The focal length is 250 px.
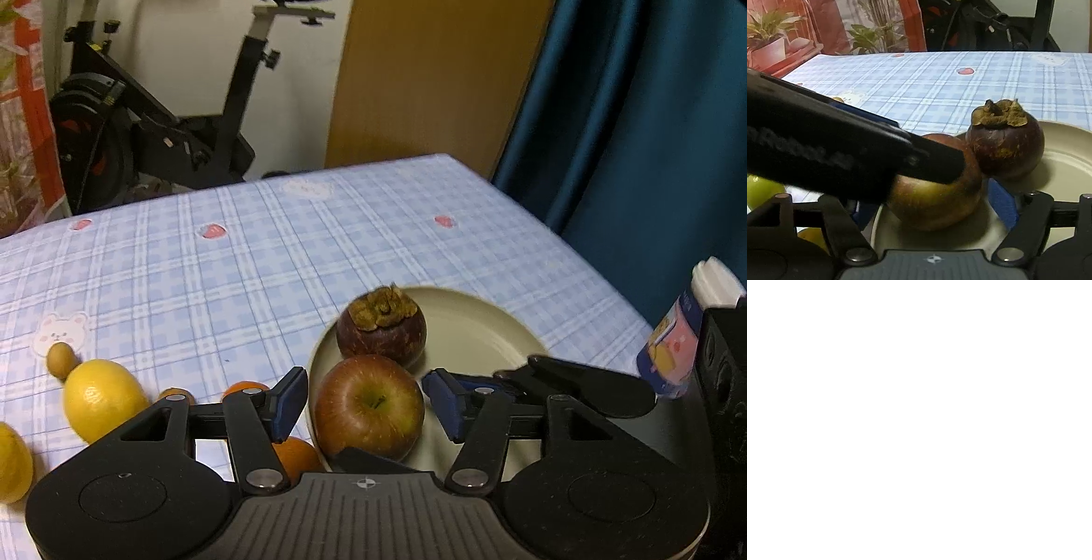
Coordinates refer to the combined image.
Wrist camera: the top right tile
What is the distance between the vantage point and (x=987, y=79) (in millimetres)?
345

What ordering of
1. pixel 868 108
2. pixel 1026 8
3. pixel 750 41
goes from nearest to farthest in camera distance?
1. pixel 868 108
2. pixel 750 41
3. pixel 1026 8

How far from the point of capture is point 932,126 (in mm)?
289

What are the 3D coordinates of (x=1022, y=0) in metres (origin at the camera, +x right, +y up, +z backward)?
(0.510, 0.688, -1.074)

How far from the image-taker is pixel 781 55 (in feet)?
2.828

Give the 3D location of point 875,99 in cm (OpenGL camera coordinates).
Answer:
(-6.4, 5.7, -36.6)

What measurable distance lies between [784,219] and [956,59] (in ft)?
1.308

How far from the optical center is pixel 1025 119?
0.176m

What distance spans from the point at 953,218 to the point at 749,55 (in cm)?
98.6

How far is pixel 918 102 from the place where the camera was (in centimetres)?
33.6

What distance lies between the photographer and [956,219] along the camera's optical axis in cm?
13.8

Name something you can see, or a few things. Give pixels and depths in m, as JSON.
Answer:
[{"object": "green fruit", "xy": [762, 190], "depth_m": 0.200}, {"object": "mangosteen", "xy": [1004, 144], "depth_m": 0.170}]

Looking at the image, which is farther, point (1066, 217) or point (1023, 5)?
point (1023, 5)

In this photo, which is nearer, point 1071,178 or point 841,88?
point 1071,178

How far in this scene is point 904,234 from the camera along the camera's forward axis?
170 mm

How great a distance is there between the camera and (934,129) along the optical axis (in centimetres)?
28.3

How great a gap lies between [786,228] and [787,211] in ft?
0.035

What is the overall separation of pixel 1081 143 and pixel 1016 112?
0.072 meters
